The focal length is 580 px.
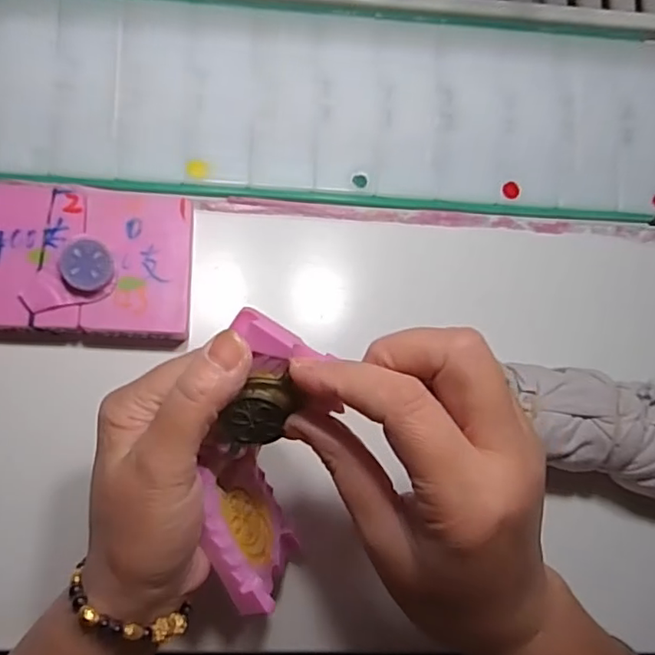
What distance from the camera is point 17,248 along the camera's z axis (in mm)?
305

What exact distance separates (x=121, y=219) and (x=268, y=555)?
7.79 inches

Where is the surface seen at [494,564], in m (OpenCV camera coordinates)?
(0.054, 0.079, 0.190)

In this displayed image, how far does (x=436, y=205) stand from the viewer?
0.38 m

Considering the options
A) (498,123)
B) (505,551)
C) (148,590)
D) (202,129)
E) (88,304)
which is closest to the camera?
(505,551)

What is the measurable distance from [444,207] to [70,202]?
0.22m

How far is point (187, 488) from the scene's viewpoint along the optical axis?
210mm

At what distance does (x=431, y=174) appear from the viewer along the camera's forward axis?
0.38 meters

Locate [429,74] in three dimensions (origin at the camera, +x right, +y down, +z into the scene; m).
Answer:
(0.059, -0.151, 0.387)

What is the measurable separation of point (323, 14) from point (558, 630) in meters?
0.36

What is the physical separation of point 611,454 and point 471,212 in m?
0.16

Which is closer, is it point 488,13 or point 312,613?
point 312,613

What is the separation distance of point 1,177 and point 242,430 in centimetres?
21.9

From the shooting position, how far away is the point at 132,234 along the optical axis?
0.32 meters

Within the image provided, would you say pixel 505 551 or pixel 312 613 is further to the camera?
pixel 312 613

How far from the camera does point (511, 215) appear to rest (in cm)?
38.6

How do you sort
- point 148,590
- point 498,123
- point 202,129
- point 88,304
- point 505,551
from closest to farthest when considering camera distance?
point 505,551, point 148,590, point 88,304, point 202,129, point 498,123

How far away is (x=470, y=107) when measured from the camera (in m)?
0.39

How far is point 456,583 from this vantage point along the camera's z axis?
7.65 inches

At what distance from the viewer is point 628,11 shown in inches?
17.10

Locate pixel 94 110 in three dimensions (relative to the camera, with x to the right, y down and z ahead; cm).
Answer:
(-13.7, -12.5, 34.3)

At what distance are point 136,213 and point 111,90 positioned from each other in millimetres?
82

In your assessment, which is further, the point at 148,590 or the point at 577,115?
the point at 577,115
